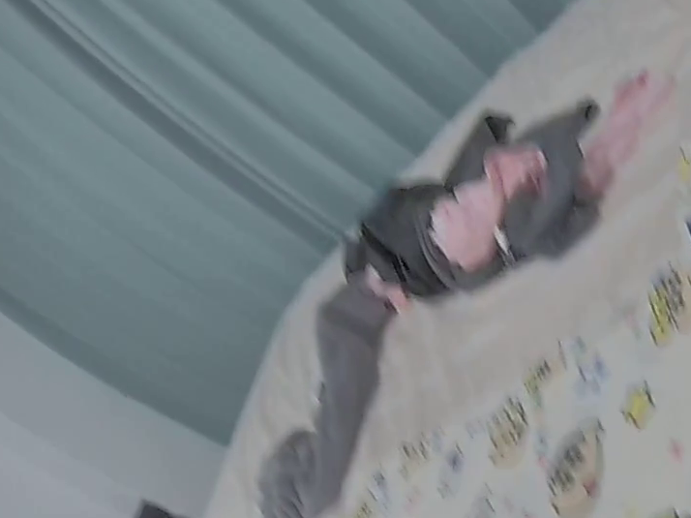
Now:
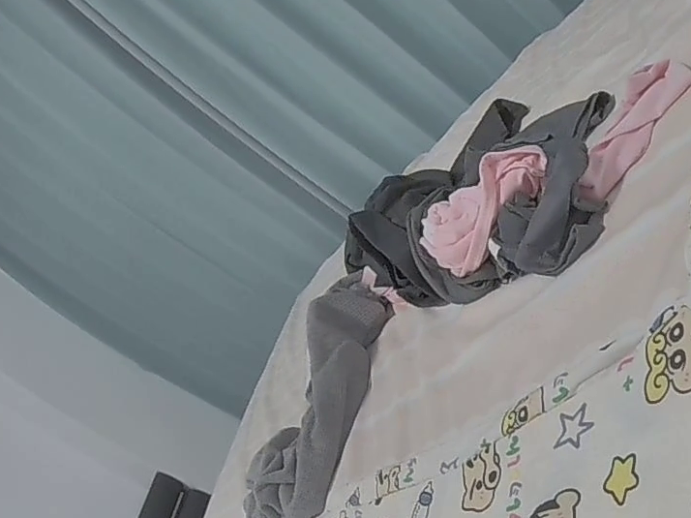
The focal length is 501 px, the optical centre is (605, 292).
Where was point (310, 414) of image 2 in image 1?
[323, 410]
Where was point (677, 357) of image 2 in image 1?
[677, 301]
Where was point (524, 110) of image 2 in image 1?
[509, 121]
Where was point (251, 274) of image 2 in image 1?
[234, 295]
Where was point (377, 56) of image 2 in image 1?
[358, 76]
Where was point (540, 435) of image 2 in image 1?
[562, 386]
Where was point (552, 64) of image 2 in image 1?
[533, 77]
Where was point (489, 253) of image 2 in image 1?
[496, 243]
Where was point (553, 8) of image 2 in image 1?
[526, 24]
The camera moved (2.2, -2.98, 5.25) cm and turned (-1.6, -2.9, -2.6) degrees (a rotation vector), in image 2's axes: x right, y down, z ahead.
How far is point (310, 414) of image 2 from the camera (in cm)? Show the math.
Same point in image 1: (323, 410)
Lens distortion: too large to triangulate
Estimated depth ≈ 50.5 cm
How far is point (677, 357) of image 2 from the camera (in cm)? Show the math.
Same point in image 1: (677, 301)
Lens distortion: small
With the camera's turn undone = (677, 301) rotated by (1.6, 2.9, 2.6) degrees = (703, 291)
Shift in y = 291 − 357 = -66 px
Pixels from centre = 291 − 292 = -1 px
Depth = (focal length × move down − pixels from centre × move ahead) ÷ shift = (501 × (-2.98) − (-1) × 5.25) ÷ (-66) = (-1492.98 − (-5.25)) ÷ (-66) = -1487.73 ÷ (-66) = 22.5 cm
